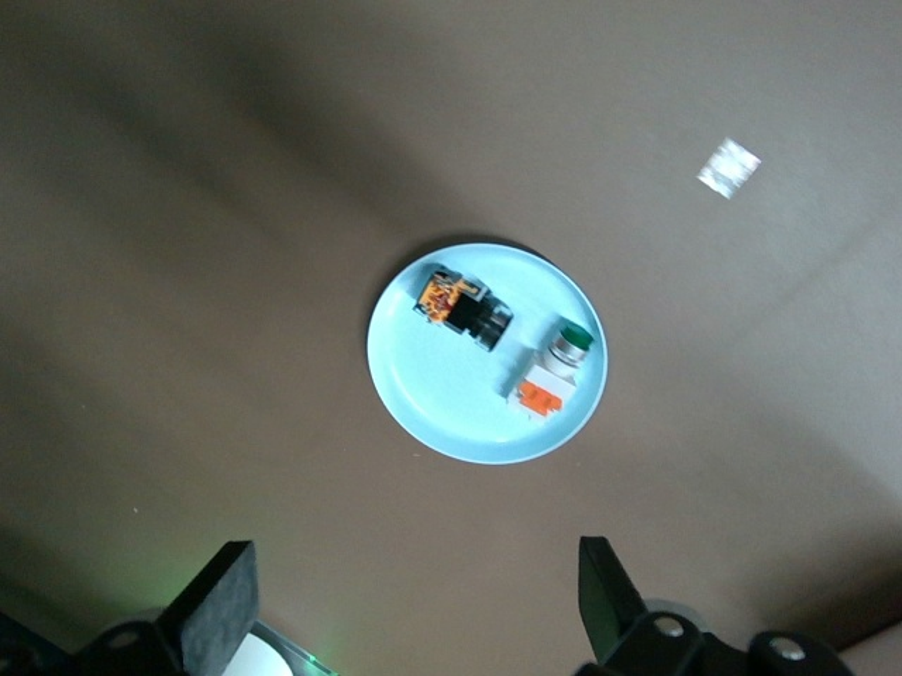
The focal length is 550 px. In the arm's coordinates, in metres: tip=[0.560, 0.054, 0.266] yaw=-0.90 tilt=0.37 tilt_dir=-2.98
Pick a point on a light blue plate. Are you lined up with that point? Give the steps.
Light blue plate: at (440, 383)
Where the gripper would land: (506, 285)
Offset right in the image: about -0.053 m
Offset up in the image: about -0.086 m
Image right, in the arm's axes = (cos(yaw), sin(yaw)) = (cos(-0.90), sin(-0.90)) = (0.622, -0.783)
Image up, in the arm's axes = (-sin(yaw), cos(yaw)) = (0.783, 0.622)
Move = offset right * image right + offset up * image up = -0.053 * (0.622, -0.783) + (-0.086) * (0.783, 0.622) = (-0.100, -0.012) m
Goal = tip + move = (0.560, 0.054) + (-0.100, -0.012) = (0.460, 0.042) m
Length of the move = sqrt((-0.100)^2 + (-0.012)^2) = 0.101 m
Lined up (within 0.02 m)? 0.101 >= 0.02, so no
